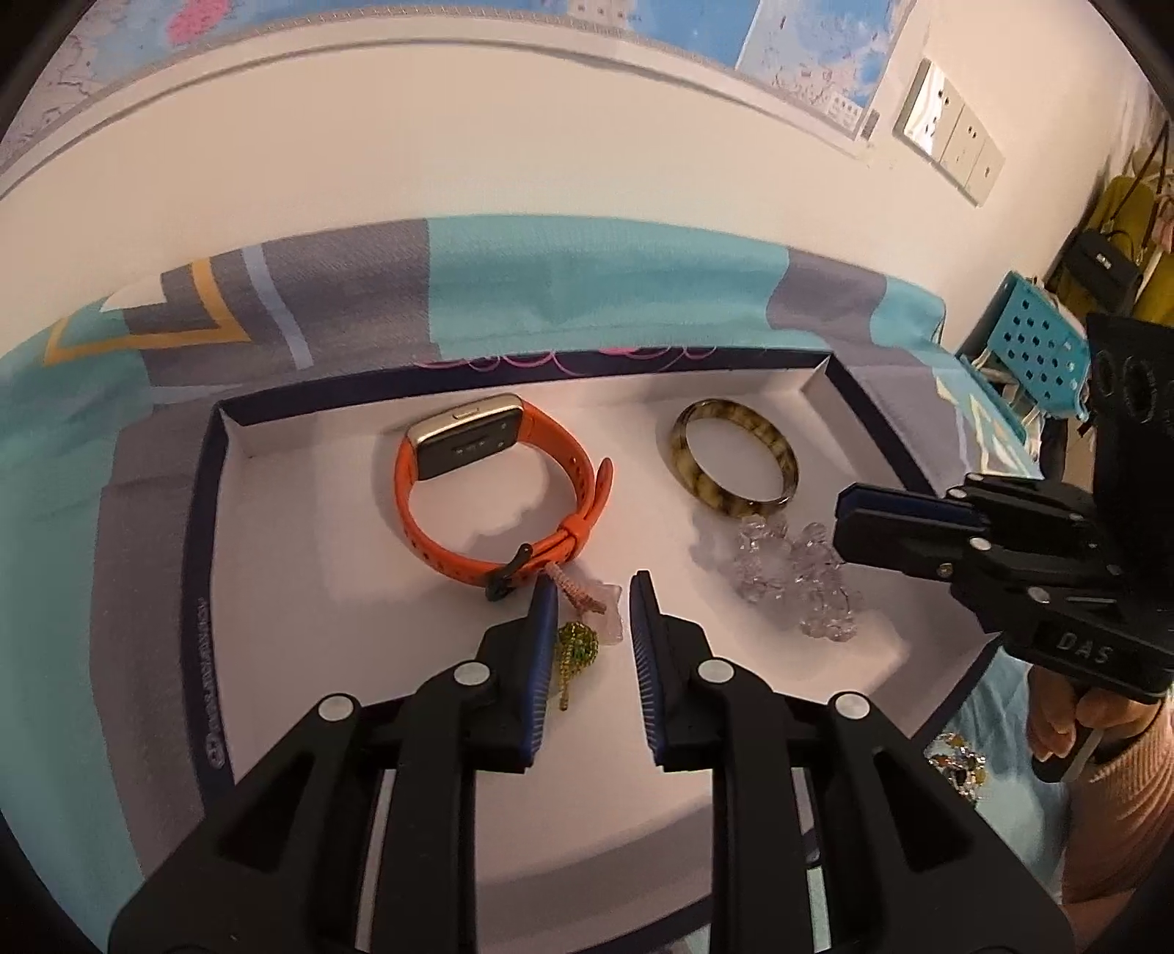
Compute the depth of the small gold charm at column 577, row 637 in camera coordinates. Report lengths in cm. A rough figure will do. 13
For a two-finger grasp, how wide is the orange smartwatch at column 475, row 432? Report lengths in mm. 66
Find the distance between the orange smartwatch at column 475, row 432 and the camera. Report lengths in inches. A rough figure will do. 6
